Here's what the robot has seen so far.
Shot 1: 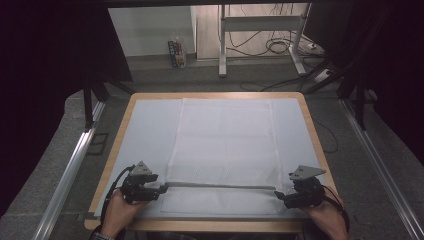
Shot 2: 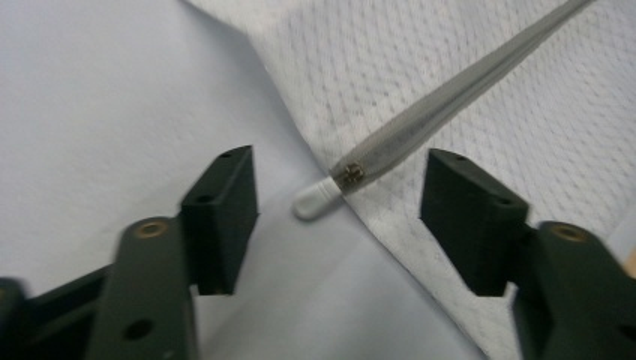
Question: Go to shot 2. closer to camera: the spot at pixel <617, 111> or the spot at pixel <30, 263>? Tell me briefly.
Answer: That would be the spot at pixel <30, 263>.

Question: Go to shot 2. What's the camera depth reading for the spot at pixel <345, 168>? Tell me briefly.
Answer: Somewhere near 5.1 inches.

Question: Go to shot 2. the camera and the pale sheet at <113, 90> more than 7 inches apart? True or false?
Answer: false

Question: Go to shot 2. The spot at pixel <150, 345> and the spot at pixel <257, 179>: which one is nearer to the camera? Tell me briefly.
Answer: The spot at pixel <150, 345> is in front.

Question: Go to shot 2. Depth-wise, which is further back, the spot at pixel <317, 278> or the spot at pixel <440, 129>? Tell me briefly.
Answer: Probably the spot at pixel <440, 129>.

